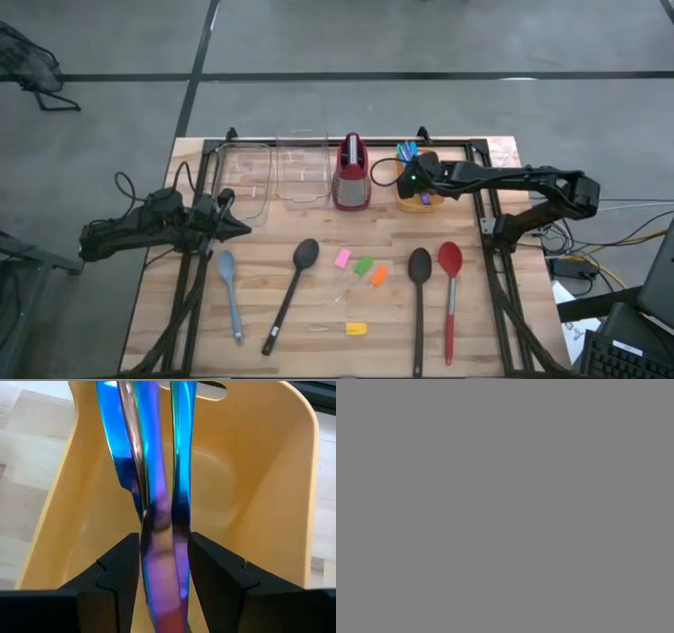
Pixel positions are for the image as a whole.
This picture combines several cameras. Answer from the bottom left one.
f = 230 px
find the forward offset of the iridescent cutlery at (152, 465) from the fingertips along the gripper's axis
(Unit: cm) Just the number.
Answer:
0.5
